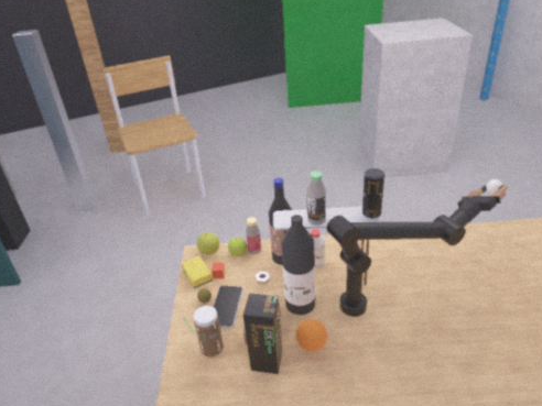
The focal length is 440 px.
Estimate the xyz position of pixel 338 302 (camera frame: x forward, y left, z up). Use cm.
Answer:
(130.2, -19.4, -28.9)

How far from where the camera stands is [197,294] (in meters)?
1.31

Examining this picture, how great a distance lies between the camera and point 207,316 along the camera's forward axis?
3.643 ft

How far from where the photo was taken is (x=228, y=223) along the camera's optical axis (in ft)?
8.85

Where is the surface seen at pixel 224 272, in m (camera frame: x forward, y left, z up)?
(1.411, 0.152, -0.222)

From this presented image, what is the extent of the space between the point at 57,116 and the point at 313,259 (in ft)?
6.62

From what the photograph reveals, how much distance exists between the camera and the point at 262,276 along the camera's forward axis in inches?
55.03

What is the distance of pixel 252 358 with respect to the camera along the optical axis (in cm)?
109.7

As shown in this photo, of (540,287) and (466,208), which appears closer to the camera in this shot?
(466,208)

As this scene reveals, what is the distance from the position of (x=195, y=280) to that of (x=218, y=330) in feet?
0.88

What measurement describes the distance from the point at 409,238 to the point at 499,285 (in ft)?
1.31

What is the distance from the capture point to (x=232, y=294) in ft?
4.40

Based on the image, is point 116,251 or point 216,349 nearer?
point 216,349

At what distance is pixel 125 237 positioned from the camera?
8.703ft

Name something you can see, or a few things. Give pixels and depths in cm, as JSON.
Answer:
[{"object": "phone", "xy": [227, 305], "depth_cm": 130.5}, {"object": "sponge", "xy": [196, 272], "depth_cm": 139.4}, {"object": "can", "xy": [372, 193], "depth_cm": 117.7}, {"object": "jar", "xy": [208, 331], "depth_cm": 110.9}]

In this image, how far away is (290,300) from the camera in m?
1.25

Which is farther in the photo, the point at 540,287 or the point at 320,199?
the point at 540,287

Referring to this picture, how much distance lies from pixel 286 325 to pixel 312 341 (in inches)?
5.26
